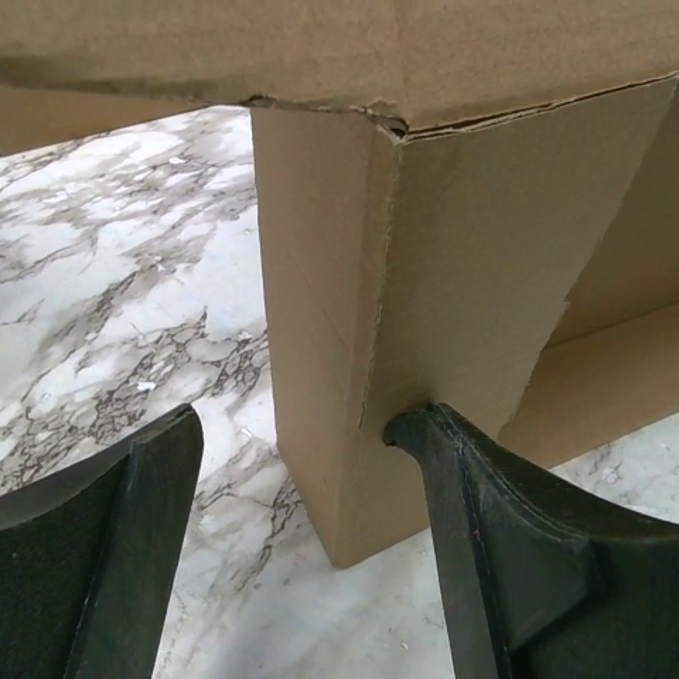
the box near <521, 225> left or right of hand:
right
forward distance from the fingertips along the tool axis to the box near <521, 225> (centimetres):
0.6
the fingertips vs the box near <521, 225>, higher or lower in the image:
lower
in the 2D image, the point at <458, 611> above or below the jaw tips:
below
